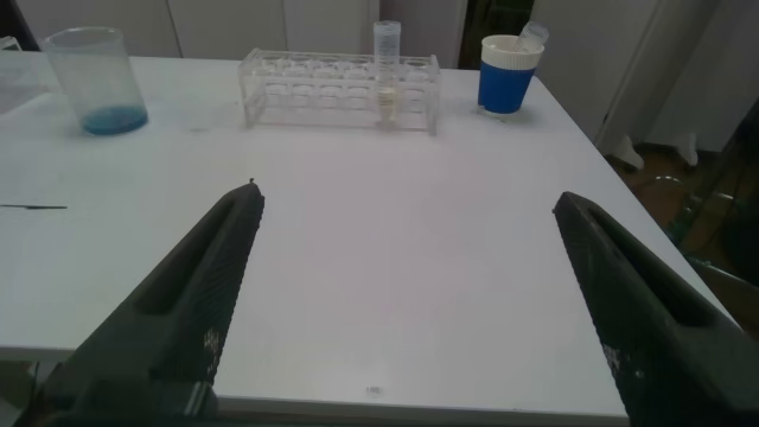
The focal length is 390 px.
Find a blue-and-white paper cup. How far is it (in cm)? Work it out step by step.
Pixel: (506, 67)
Endpoints: (508, 113), (513, 36)
Size in the image = sqrt((513 - 508)**2 + (113 - 36)**2) = 77 px
Real size ~ 9.9 cm
Depth = focal length * real size / size in the image = 390 * 9.9 / 77 = 50.1 cm
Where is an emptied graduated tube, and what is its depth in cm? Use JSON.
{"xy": [386, 27], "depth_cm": 42.6}
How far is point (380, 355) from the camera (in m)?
0.250
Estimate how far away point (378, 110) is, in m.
0.486
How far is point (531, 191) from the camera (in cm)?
39.7
